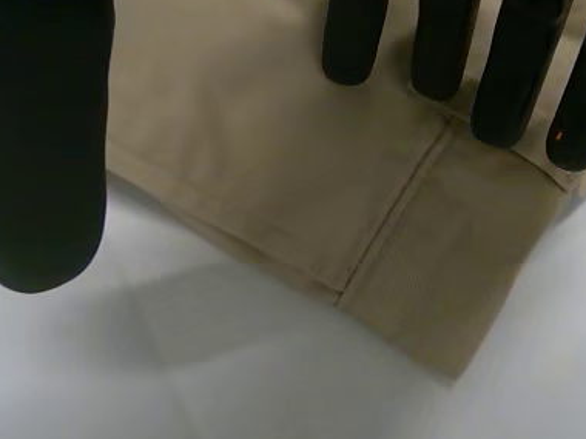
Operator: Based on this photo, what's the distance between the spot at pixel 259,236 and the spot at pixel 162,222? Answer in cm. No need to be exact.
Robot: 4 centimeters
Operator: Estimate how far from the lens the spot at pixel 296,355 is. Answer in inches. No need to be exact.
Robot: 10 inches
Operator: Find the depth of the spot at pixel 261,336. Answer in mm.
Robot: 261 millimeters
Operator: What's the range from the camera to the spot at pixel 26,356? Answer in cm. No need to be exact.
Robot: 24 centimeters
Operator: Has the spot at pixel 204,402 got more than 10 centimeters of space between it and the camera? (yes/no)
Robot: yes
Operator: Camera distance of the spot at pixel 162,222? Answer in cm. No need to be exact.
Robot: 28 centimeters
